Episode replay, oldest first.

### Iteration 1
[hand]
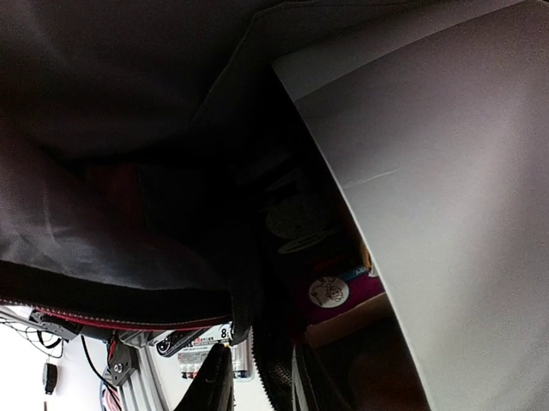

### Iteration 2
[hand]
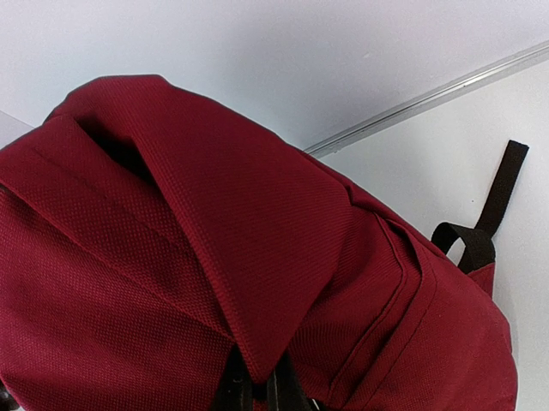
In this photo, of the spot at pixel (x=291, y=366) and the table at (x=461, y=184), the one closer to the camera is the spot at pixel (x=291, y=366).
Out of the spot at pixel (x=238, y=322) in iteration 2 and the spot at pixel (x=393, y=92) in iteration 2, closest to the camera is the spot at pixel (x=238, y=322) in iteration 2.
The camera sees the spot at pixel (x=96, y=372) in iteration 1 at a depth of 381 millimetres.
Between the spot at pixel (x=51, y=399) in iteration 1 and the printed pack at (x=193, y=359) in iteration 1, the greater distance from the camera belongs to the spot at pixel (x=51, y=399) in iteration 1.
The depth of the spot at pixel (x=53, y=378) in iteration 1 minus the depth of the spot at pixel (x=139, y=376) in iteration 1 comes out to 188 millimetres.
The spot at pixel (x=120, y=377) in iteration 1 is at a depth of 334 millimetres.
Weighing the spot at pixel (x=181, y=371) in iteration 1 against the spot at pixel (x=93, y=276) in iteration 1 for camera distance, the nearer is the spot at pixel (x=93, y=276) in iteration 1.
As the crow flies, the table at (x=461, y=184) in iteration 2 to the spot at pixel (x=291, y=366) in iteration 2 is 300 millimetres.
